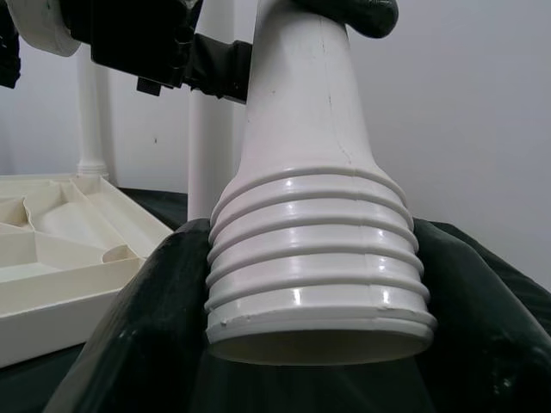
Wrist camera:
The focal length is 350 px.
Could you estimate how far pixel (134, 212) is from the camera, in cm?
Approx. 45.5 cm
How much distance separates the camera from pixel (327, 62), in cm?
Approx. 10.0 cm
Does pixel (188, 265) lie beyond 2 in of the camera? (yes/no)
Yes
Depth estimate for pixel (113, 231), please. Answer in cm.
Approx. 40.5 cm
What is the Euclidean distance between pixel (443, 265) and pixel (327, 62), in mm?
Approx. 65 mm
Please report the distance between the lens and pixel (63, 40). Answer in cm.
Approx. 12.4 cm
